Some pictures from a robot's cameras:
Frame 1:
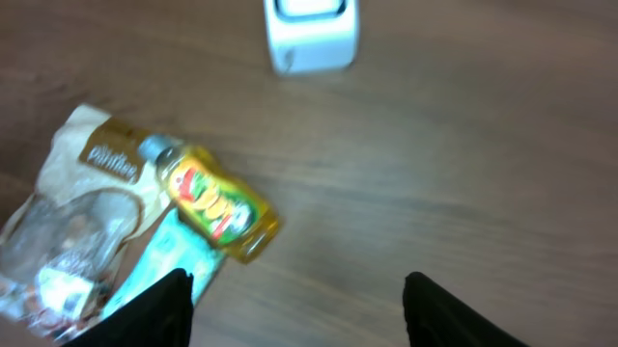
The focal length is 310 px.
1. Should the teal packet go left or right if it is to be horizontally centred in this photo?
Right
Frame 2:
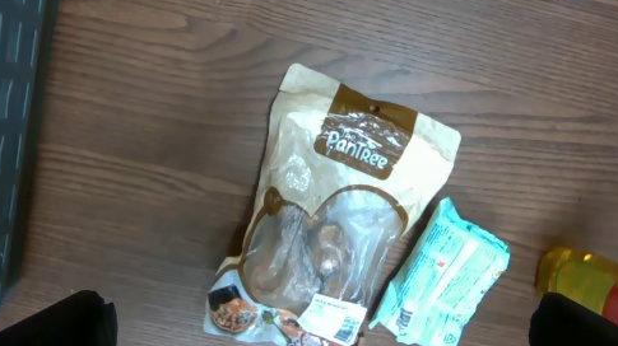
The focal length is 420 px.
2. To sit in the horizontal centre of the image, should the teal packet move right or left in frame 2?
Left
